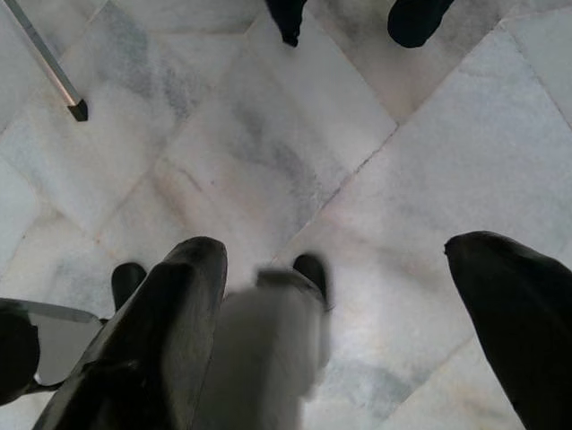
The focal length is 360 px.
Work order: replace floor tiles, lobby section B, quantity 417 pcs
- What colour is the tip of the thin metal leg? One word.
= Black
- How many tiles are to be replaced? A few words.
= 417 pcs
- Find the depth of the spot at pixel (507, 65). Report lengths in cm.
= 59.2
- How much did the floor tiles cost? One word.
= Unknown
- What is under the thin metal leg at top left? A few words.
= The tiled floor
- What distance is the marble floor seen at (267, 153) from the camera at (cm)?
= 63.5
